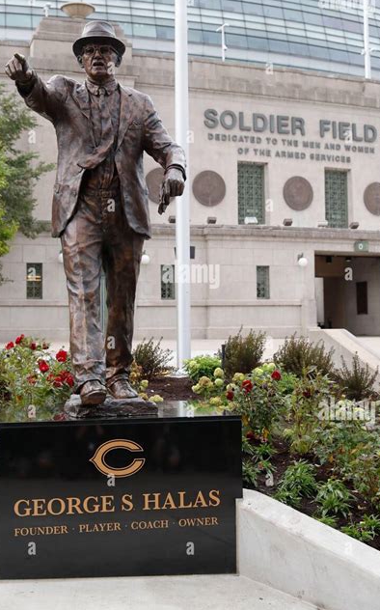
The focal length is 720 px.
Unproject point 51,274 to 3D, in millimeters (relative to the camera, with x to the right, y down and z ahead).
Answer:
(-5821, -1278, 30170)

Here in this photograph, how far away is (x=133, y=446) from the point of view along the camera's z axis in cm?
518

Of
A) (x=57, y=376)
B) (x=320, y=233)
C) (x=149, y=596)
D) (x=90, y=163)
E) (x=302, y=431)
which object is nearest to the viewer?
(x=149, y=596)

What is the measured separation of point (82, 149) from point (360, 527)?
11.8 feet

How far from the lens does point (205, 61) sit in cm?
3612

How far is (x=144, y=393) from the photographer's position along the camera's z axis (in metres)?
9.07

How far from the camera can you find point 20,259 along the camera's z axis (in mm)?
30089

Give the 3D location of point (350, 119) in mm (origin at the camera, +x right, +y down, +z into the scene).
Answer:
(8667, -10021, 38627)

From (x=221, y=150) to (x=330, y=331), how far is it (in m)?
23.8

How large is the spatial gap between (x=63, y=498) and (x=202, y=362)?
6.72 m

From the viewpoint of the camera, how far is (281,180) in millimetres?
36787

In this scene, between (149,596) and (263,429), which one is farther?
(263,429)

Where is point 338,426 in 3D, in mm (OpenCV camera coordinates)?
(1312, 1073, 6367)

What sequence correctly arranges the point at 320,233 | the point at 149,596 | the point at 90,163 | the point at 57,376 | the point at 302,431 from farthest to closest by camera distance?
the point at 320,233 > the point at 57,376 > the point at 302,431 > the point at 90,163 > the point at 149,596

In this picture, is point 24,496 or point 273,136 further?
point 273,136

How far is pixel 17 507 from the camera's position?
5025 mm

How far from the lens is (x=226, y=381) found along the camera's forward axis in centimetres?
1089

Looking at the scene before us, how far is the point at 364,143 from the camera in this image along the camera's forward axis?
38.8 meters

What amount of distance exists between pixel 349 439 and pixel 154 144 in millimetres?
3020

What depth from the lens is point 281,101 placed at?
122ft

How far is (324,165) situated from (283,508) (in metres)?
34.4

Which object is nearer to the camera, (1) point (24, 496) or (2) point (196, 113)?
(1) point (24, 496)

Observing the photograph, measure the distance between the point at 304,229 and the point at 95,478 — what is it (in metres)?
28.5
